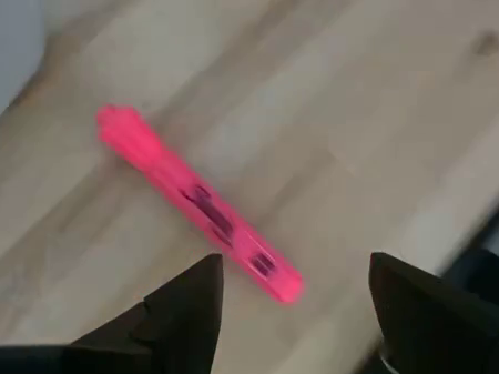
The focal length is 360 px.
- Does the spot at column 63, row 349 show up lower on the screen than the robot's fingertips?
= yes
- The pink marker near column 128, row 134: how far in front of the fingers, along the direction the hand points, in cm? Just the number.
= 5.3
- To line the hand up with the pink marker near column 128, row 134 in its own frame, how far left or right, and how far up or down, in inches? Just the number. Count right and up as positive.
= (-2.6, 1.2)
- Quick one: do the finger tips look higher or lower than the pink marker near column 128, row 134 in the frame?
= lower
